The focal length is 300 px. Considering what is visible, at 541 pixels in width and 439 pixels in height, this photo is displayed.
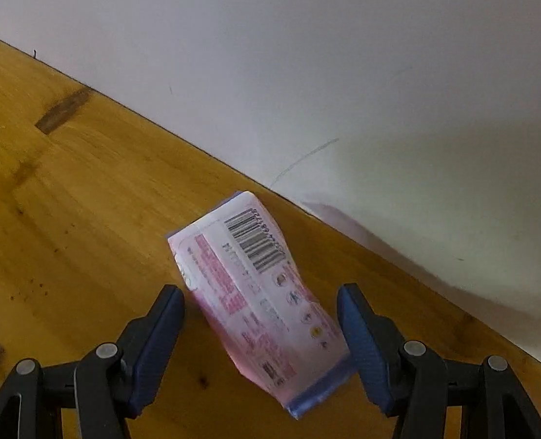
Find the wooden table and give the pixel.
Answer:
(13, 233)

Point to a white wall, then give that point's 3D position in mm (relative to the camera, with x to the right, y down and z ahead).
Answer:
[306, 14], at (11, -58, 71)

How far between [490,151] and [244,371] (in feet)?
0.389

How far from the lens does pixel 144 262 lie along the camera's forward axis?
0.419 feet

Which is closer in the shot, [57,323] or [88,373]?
[88,373]

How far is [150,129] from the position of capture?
154mm

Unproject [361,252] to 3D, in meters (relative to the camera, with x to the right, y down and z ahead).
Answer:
(0.047, 0.017, 0.150)

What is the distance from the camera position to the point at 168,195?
5.56 inches

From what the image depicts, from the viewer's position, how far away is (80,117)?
14.9 centimetres

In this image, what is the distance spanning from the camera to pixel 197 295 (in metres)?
0.116

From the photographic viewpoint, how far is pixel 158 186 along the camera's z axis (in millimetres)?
142

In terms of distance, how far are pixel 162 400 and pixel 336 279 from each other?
3.92 inches

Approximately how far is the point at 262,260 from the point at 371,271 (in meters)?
0.062

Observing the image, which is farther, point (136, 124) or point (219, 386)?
point (136, 124)

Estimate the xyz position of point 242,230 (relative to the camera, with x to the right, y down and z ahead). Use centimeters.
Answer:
(-1.1, 0.4, 12.3)

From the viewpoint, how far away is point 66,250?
0.400ft

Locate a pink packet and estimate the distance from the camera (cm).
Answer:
(257, 296), 11.7 cm

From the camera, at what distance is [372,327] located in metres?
0.089

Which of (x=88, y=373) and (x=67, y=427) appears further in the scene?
(x=67, y=427)

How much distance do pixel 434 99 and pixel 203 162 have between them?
11.5 cm
